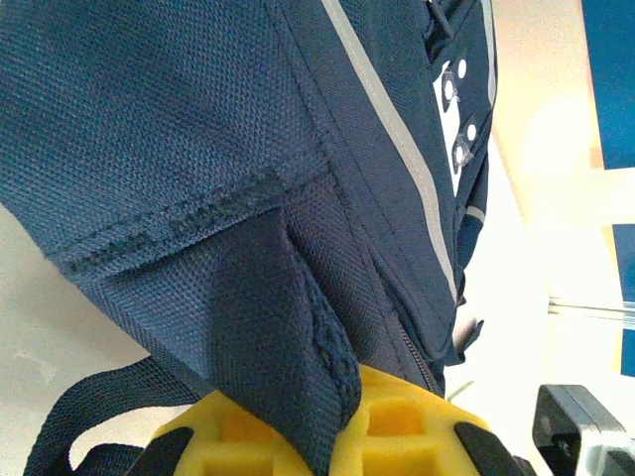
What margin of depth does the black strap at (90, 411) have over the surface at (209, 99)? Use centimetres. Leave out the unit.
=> 3.2
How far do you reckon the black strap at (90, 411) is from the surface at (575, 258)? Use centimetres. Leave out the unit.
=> 82.6
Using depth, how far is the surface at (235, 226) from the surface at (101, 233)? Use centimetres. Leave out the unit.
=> 2.2
